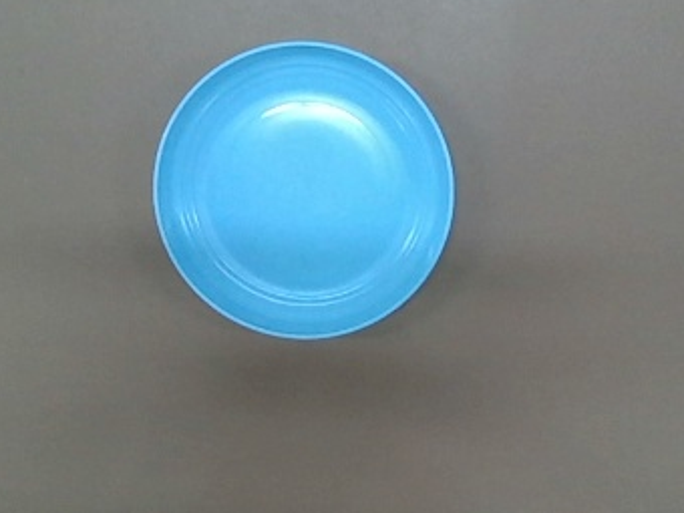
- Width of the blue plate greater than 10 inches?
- No
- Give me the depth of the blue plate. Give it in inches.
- 20.9 inches
